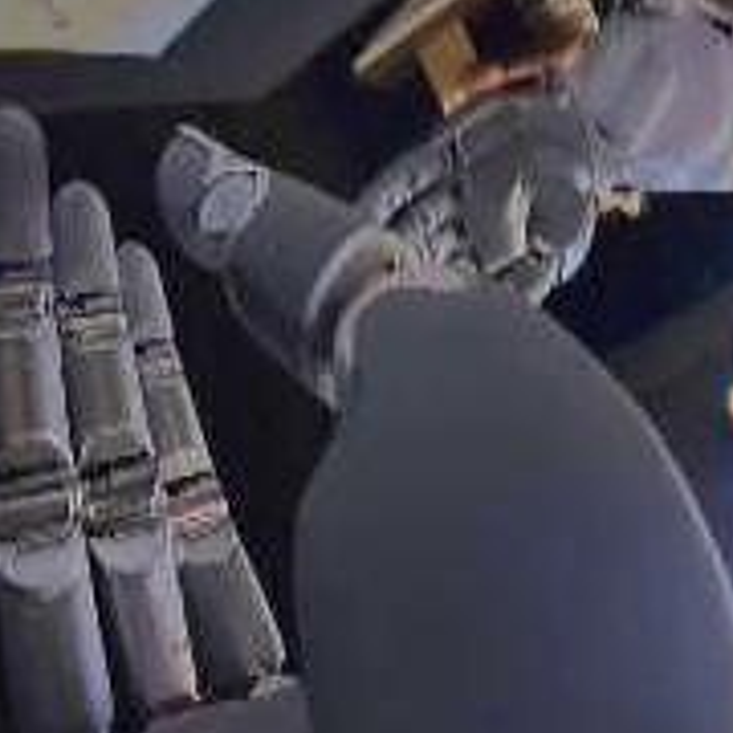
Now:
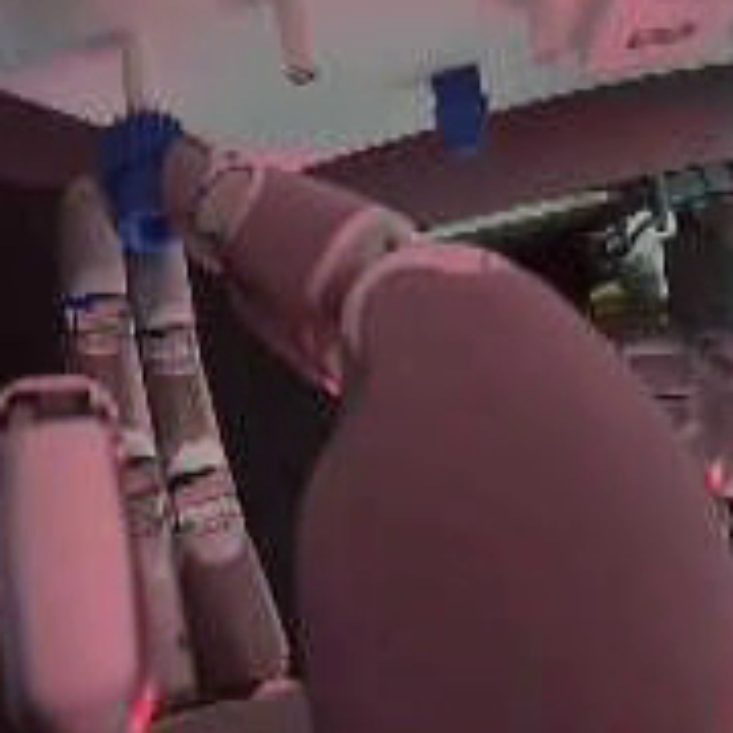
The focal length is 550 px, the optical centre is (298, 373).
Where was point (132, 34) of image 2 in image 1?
out of view
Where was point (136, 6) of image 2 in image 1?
out of view
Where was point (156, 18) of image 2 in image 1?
out of view
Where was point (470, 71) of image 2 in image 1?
out of view
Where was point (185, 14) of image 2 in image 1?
out of view
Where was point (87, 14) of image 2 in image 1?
out of view
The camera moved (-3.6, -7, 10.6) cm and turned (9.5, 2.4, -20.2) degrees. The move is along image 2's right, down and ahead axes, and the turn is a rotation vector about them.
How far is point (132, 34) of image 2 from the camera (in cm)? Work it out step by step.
In image 1: out of view, so can't triangulate
Estimated depth ~ 12.5 cm
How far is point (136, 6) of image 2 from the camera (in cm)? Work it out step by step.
In image 1: out of view, so can't triangulate
Estimated depth ~ 11.4 cm
